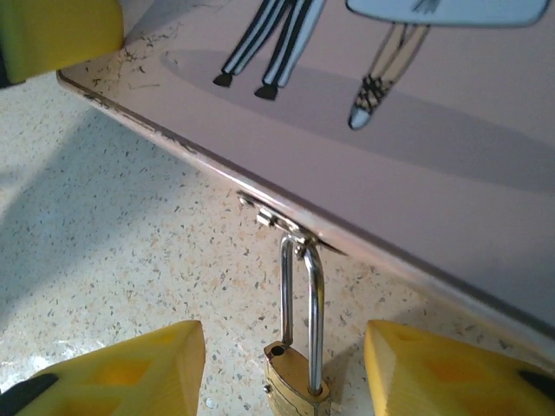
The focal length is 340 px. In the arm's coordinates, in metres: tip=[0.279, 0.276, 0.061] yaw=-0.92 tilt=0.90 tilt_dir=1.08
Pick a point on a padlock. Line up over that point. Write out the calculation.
Padlock: at (297, 392)
Spot straight below the gripper: (311, 336)
Gap right in the image ~ -0.006 m
Gap up in the image ~ -0.017 m
Image right, in the arm's axes = (cos(yaw), sin(yaw)) = (cos(-0.92), sin(-0.92)) = (0.606, -0.796)
Image up, in the arm's axes = (-sin(yaw), cos(yaw)) = (0.796, 0.606)
Move = gap right * image right + gap up * image up = -0.006 * (0.606, -0.796) + (-0.017) * (0.796, 0.606) = (-0.017, -0.006) m
New position = tip + move = (0.279, 0.276) + (-0.017, -0.006) = (0.262, 0.270) m
Length of the move = sqrt((-0.017)**2 + (-0.006)**2) = 0.018 m
Lined up already (within 0.02 m)? 0.018 < 0.02, so yes
